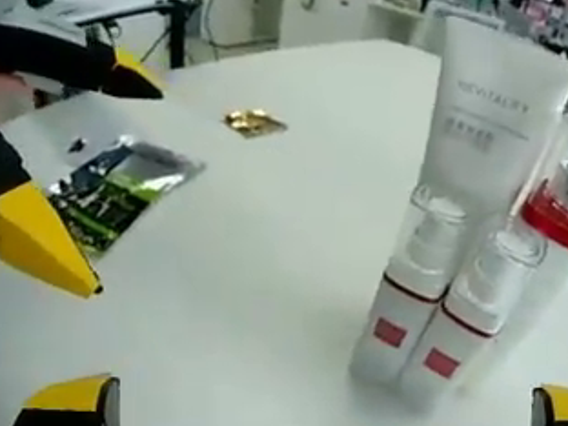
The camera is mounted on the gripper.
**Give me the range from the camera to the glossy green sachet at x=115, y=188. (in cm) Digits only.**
33.4

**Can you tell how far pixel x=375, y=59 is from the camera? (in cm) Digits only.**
83.4

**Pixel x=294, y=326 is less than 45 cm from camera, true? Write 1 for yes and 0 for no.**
1

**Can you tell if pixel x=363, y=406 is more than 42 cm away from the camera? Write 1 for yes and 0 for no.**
0

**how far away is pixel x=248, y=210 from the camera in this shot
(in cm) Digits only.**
33.0

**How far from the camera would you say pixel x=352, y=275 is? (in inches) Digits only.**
10.9

